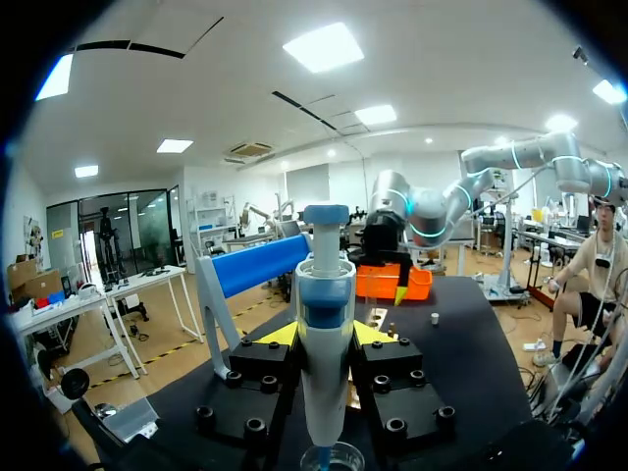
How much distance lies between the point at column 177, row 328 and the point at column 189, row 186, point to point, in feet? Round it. 11 ft
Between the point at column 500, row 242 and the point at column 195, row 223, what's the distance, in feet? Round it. 23 ft
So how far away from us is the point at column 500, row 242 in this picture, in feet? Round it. 12 ft
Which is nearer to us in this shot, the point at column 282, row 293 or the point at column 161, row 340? The point at column 161, row 340
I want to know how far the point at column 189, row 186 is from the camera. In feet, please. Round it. 13 ft
